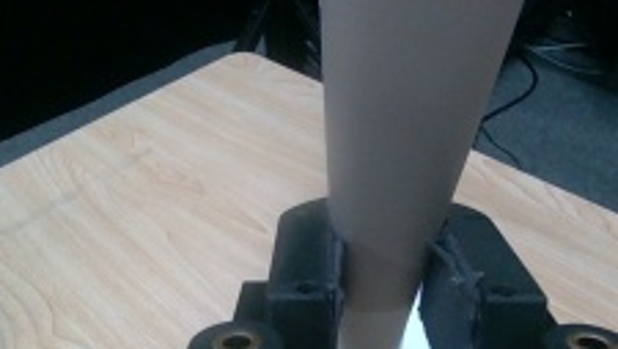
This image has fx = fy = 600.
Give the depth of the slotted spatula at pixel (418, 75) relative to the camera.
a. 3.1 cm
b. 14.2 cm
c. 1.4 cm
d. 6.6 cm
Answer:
d
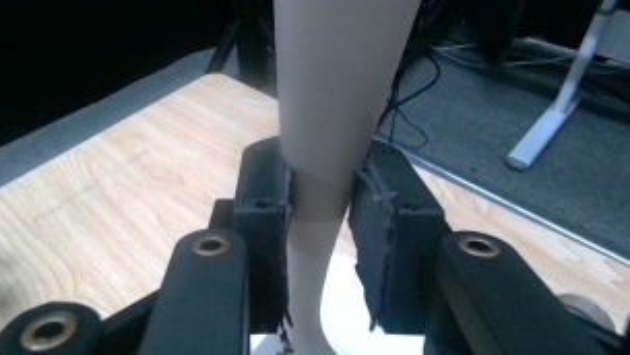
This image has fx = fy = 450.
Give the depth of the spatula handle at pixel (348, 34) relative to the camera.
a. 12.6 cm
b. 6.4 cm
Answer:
b
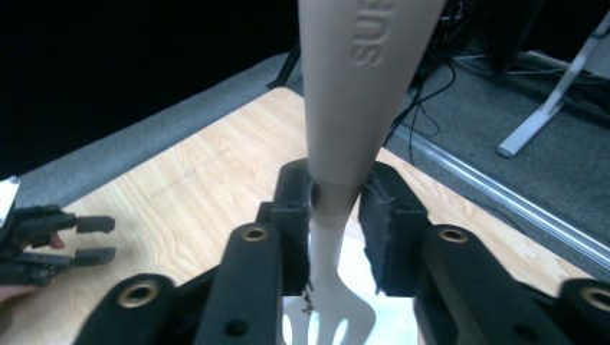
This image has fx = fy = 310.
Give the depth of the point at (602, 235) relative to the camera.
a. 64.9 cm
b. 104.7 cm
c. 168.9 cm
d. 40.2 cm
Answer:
b
